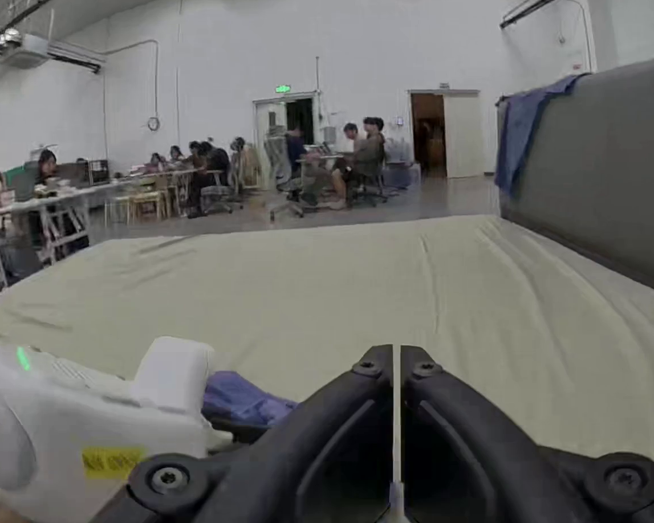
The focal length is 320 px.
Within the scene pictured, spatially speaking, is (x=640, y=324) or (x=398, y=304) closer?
(x=640, y=324)

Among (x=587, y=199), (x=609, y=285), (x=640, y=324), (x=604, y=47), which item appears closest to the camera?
(x=640, y=324)

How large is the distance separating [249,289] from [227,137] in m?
7.100

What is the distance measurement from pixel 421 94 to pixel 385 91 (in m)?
0.851

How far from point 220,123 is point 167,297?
716.8 centimetres

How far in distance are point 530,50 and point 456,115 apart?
2.708m

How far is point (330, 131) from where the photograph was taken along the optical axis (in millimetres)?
6595

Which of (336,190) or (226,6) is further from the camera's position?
(226,6)

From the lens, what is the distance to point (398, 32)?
19.036ft

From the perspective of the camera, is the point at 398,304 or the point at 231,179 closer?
the point at 398,304

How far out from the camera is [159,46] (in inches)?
247.44

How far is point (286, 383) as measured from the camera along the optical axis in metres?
0.474

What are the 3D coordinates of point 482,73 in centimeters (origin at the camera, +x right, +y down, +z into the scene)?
(343.9, -428.0, 591.0)

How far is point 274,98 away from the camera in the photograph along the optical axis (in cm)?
658.1

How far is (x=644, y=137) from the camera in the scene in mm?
403

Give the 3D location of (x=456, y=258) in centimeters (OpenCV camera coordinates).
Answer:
(35.9, -0.3, 85.8)

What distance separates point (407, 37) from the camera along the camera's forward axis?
5826 millimetres

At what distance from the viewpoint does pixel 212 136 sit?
6.980 meters

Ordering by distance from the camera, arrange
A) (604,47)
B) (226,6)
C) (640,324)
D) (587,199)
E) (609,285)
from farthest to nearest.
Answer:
(226,6) > (604,47) > (587,199) > (609,285) > (640,324)

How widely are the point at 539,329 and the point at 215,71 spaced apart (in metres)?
8.046

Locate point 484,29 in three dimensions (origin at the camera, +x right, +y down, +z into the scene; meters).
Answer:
(3.465, -5.330, 5.506)

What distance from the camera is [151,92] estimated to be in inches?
263.74

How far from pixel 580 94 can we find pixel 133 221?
19.926 feet
